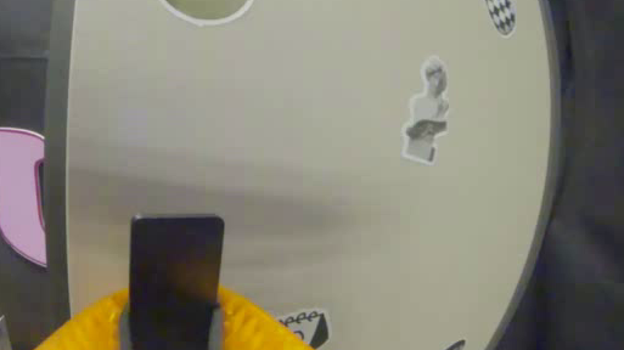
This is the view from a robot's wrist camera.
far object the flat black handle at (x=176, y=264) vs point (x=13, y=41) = Point (x=13, y=41).
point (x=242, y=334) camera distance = 11.4 centimeters.
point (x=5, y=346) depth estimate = 41.5 centimeters.
